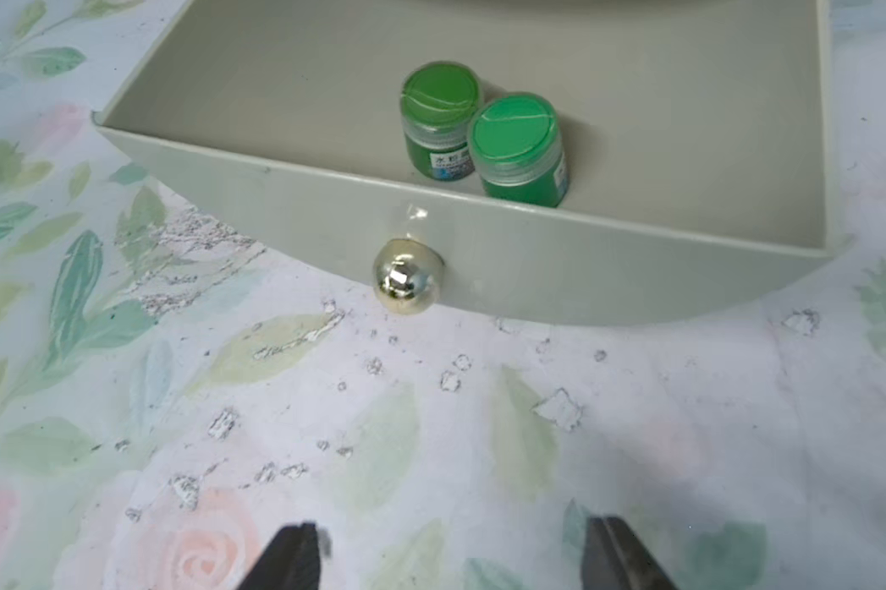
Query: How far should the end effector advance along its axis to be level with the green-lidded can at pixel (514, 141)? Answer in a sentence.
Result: Only counting the approach direction, the green-lidded can at pixel (514, 141) is forward of the fingertip plane by 13.3 cm.
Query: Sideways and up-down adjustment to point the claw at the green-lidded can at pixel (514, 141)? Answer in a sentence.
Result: Lining up the fingers on the green-lidded can at pixel (514, 141) means moving them 2.7 cm to the right and 1.9 cm up.
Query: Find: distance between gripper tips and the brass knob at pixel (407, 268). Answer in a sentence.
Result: The gap between the jaw tips and the brass knob at pixel (407, 268) is about 8.8 cm.
